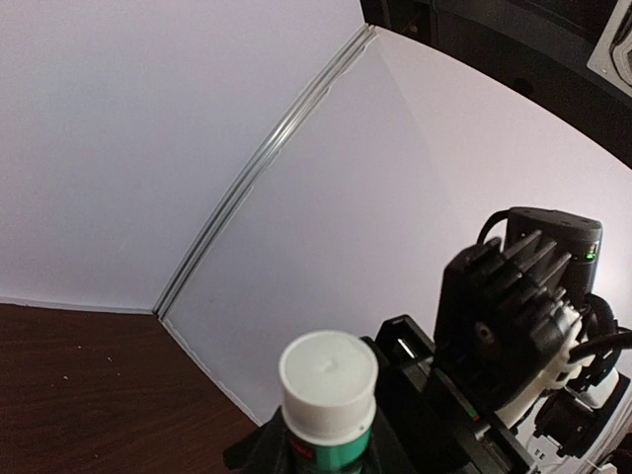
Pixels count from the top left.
Which would the camera see as farther away: point (59, 207) or point (531, 334)?
=> point (59, 207)
In this image, which is closer: point (521, 73) or point (307, 84)?
=> point (307, 84)
How far away from the viewer does point (493, 208) sit?
=> 62.4 centimetres
how far is it point (444, 28) to point (208, 262)
=> 299.9 centimetres
